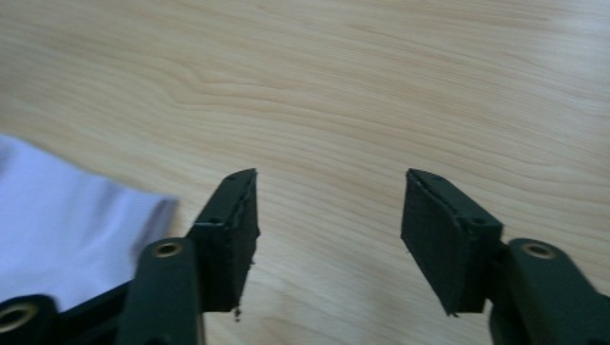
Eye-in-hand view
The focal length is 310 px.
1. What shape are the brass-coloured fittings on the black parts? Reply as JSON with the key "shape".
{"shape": "round"}
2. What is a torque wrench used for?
A torque wrench is used to tighten a bolt or nut to a set amount of turning force.
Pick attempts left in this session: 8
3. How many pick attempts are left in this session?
There are 8 pick attempts left in this session.
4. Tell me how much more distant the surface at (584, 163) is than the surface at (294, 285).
about 2.6 cm
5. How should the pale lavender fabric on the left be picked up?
Pinch a raised fold or edge gently and lift it slowly.
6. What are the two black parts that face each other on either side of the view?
Gripper jaws
